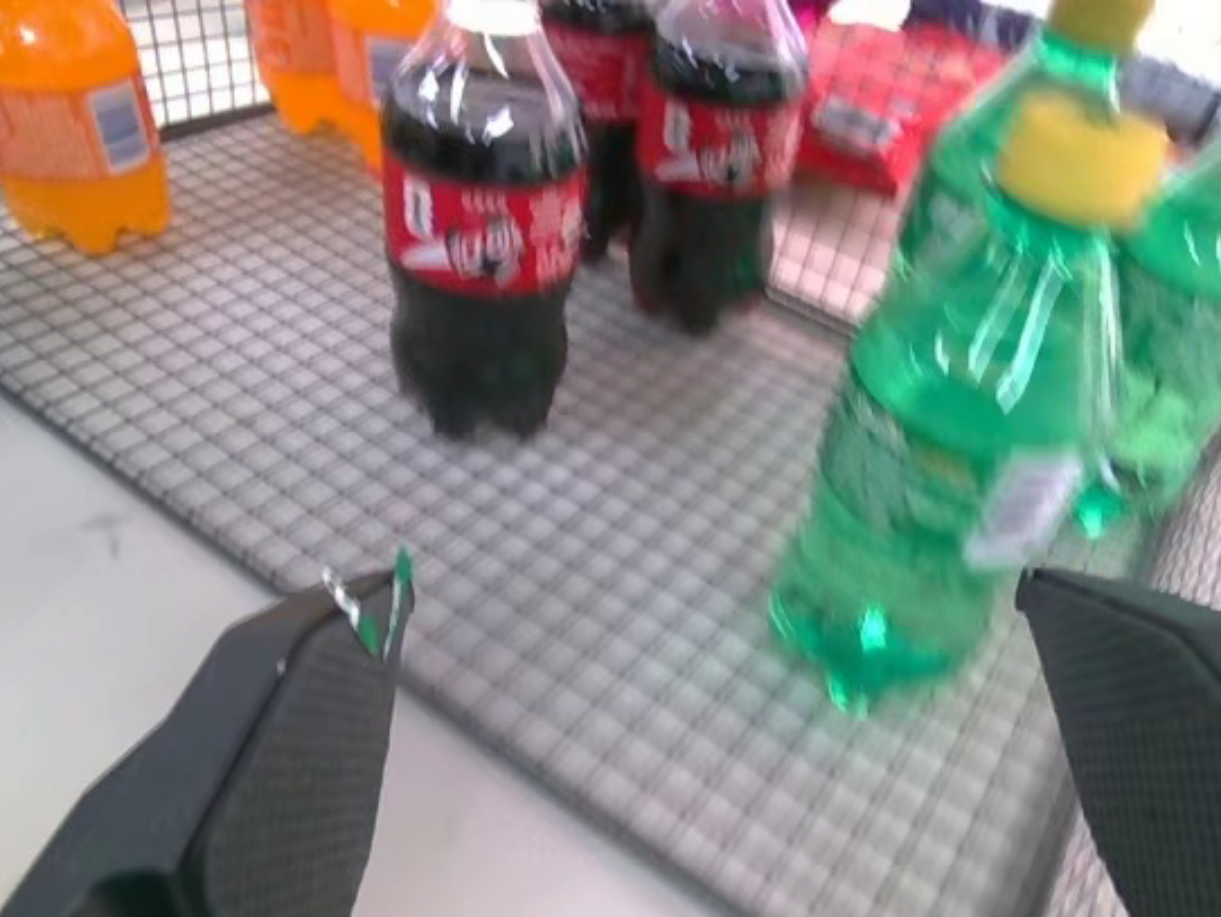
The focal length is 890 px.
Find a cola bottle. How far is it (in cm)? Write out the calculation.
Pixel: (483, 140)
Endpoints: (386, 220), (582, 214)
Size in pixels = sqrt((582 - 386)^2 + (220 - 214)^2) = 196 px
True size ≈ 6.0 cm
Depth = focal length * true size / size in pixels = 890 * 6.0 / 196 = 27.2 cm
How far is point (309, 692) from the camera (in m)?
0.073
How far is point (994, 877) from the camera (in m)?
0.233
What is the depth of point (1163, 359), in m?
0.283
